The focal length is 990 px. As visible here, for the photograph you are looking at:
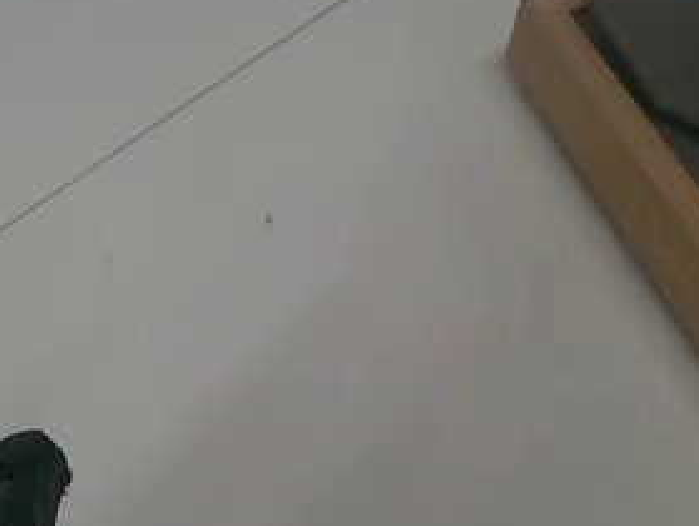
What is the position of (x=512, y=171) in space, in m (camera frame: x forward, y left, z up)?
(0.264, -0.042, 0.023)

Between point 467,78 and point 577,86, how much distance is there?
42mm

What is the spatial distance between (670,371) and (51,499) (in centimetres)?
16.7

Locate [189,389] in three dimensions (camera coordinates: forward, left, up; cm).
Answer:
(22.0, 3.6, -2.9)

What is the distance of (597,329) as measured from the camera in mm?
235

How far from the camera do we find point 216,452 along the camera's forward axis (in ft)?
0.691

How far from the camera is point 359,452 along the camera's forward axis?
8.38 inches

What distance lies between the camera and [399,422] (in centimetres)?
21.8

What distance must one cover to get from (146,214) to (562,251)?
0.104 metres

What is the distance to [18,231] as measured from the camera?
0.245 metres

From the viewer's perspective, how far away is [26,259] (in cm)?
24.0

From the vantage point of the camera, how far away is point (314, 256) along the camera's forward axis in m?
0.245

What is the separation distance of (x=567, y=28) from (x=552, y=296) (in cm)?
6.9

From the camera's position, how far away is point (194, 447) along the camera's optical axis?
211mm

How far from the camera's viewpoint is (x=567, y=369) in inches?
8.96

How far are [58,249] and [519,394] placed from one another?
11.6 cm

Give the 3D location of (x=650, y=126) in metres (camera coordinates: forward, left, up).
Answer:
(0.239, -0.070, 0.031)
